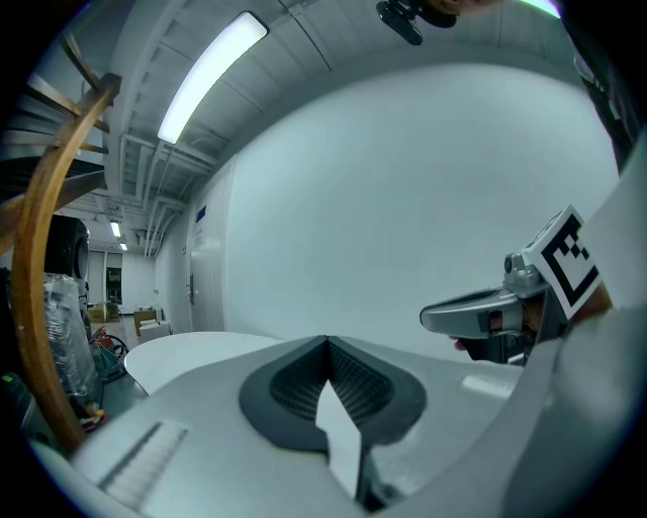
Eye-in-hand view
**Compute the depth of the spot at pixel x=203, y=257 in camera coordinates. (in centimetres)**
Approximately 113.2 cm

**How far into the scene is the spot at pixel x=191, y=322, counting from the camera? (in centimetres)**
Approximately 130.2 cm

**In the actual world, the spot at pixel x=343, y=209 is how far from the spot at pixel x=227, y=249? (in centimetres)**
Approximately 81.1 cm

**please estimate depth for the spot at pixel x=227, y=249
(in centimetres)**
Approximately 91.4 cm

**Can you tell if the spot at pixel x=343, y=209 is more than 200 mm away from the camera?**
Yes

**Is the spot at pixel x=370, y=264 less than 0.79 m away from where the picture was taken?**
Yes

